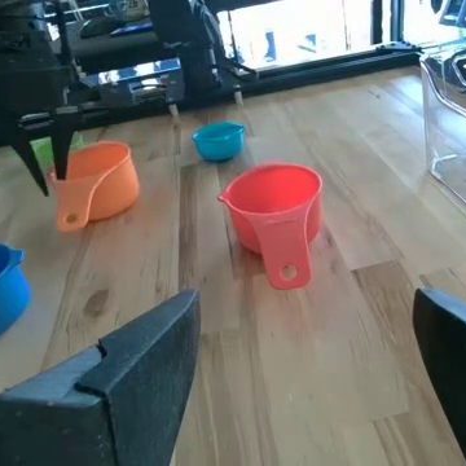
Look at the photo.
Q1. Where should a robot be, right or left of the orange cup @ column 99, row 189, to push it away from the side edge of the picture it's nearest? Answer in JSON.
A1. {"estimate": "left"}

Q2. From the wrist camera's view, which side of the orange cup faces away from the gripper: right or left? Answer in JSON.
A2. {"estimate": "left"}

